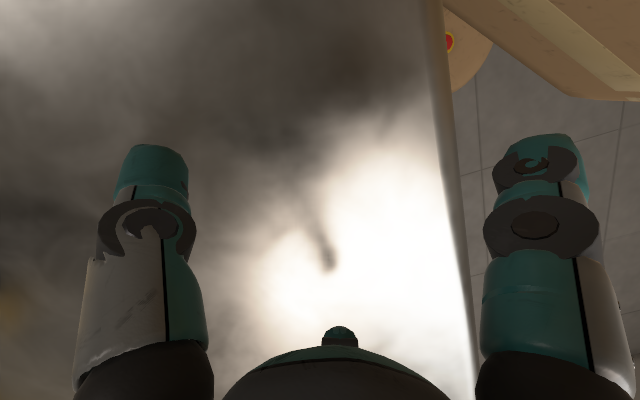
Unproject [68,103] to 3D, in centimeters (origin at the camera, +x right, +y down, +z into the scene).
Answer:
(-13.7, -5.2, 14.3)

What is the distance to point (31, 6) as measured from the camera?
126mm

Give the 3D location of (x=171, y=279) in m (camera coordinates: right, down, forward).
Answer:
(-0.035, 0.019, 0.063)

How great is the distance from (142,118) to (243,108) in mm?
57

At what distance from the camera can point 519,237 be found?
6.6cm

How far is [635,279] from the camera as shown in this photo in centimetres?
124.1

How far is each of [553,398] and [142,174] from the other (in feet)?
0.369

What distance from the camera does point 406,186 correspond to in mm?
170

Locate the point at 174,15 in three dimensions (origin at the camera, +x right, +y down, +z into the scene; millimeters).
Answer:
(-72, -91, 130)

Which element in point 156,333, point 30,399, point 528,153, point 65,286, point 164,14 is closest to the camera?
point 156,333

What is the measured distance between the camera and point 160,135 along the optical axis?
152 millimetres

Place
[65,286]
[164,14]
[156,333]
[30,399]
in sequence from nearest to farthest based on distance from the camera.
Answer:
[156,333]
[164,14]
[65,286]
[30,399]

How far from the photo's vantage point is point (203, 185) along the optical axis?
165mm

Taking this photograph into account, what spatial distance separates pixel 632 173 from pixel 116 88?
1595mm

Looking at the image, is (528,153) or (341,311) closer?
(528,153)

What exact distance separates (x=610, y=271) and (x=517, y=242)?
1.758m

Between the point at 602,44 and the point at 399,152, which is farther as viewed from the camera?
the point at 602,44

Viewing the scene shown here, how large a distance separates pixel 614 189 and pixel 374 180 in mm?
1442

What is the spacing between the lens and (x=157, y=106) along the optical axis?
0.146 m

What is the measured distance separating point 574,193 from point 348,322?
0.599 ft

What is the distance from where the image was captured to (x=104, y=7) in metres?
0.128

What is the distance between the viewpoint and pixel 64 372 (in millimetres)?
224
